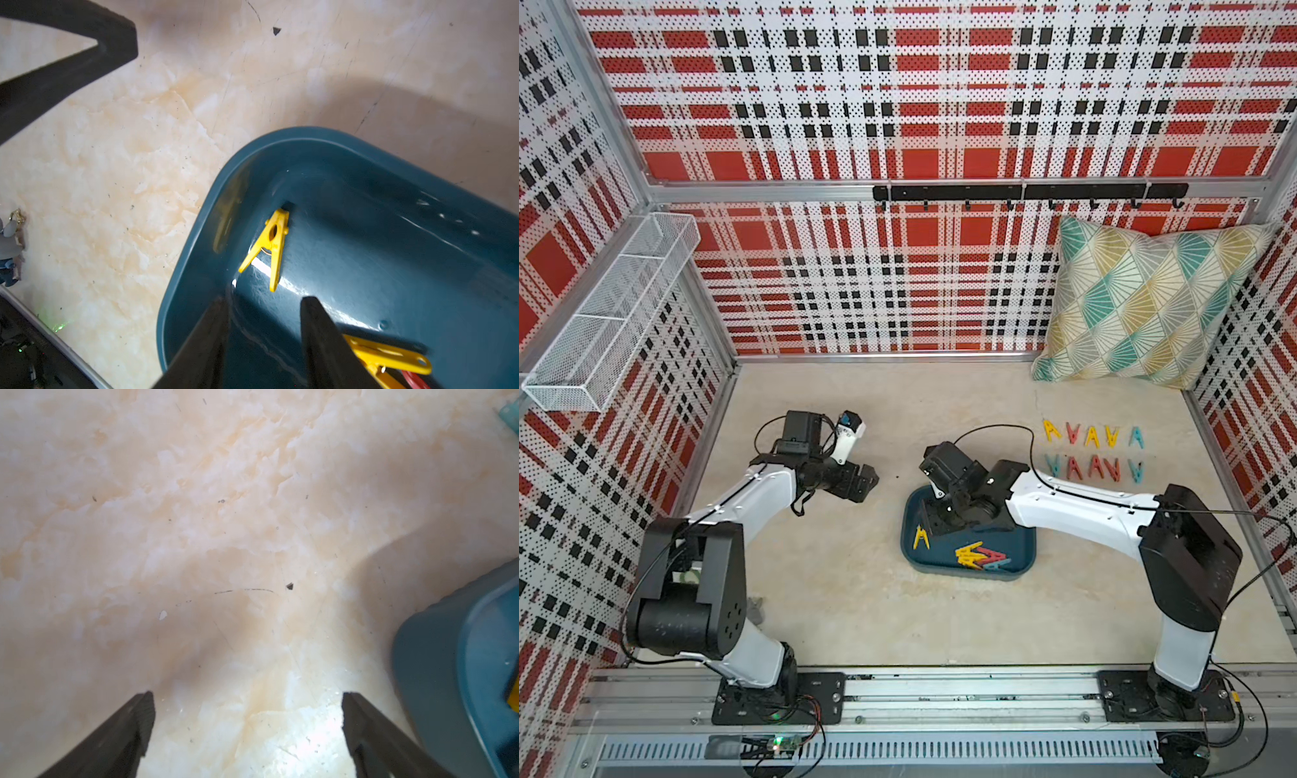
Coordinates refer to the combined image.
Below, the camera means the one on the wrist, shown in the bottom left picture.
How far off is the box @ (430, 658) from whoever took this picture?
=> ~5.6 inches.
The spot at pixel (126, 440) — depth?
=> ~6.8 inches.
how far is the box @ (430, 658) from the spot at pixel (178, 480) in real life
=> ~8.5 inches.
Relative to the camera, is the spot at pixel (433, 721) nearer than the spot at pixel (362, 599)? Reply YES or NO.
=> YES.
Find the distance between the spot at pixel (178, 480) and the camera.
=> ~7.0 inches.
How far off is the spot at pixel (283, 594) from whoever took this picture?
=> ~7.1 inches.
